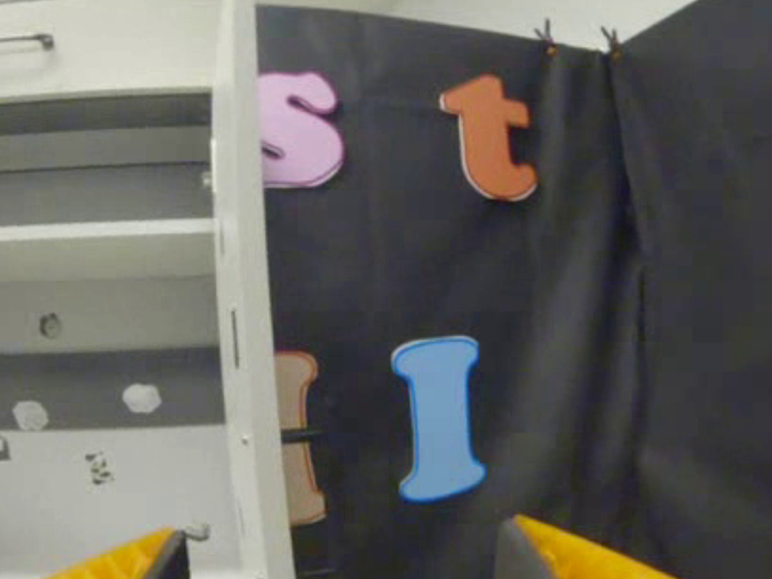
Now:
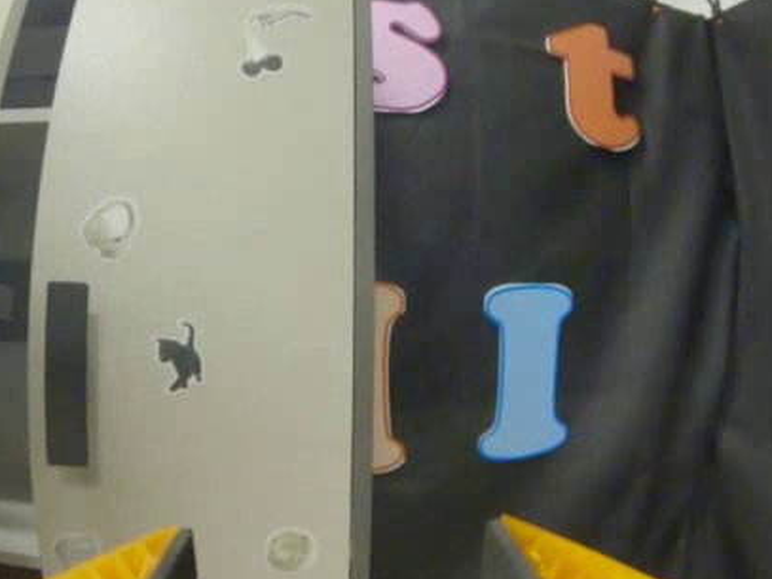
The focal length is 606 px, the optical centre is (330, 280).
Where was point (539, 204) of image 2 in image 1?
[441, 261]
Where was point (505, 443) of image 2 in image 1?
[425, 486]
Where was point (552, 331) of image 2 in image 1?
[462, 379]
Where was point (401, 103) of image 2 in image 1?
[300, 178]
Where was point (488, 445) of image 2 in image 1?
[409, 489]
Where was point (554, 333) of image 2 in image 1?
[464, 381]
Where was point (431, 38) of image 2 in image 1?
[327, 109]
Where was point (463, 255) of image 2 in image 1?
[369, 317]
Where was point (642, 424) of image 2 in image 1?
[559, 456]
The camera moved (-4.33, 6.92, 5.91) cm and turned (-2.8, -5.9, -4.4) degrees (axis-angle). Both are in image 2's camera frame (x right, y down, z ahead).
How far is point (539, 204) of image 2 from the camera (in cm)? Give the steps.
Match in image 1: (441, 261)
Lens distortion: too large to triangulate
Estimated depth ≈ 91.6 cm
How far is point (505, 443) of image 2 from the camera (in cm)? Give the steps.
Match in image 1: (425, 486)
Lens distortion: too large to triangulate
Estimated depth ≈ 88.3 cm
